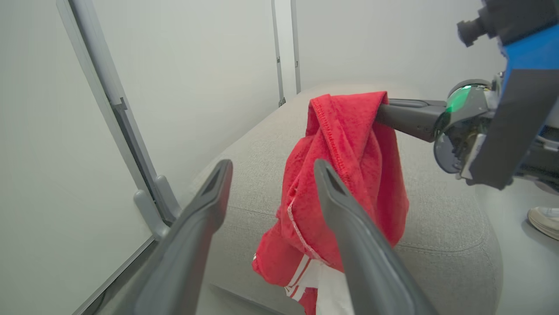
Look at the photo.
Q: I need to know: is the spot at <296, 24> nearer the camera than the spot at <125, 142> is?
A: no
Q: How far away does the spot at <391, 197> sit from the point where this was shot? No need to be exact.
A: 207 mm
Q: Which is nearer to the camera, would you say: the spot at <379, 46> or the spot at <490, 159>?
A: the spot at <490, 159>
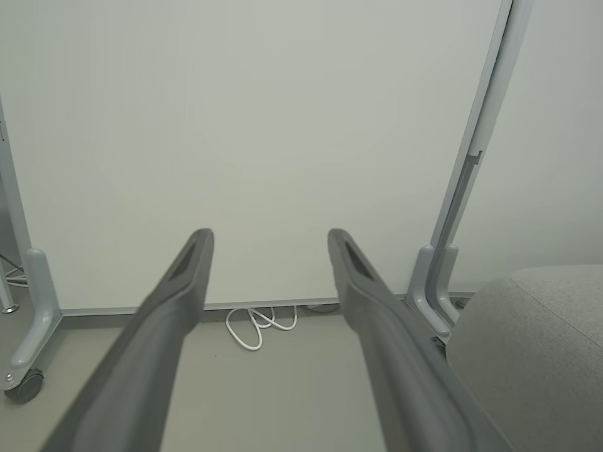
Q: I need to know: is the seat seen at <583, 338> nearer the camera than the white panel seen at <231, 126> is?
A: yes
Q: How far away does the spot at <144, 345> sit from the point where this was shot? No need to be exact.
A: 65 mm
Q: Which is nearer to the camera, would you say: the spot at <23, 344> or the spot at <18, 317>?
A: the spot at <23, 344>
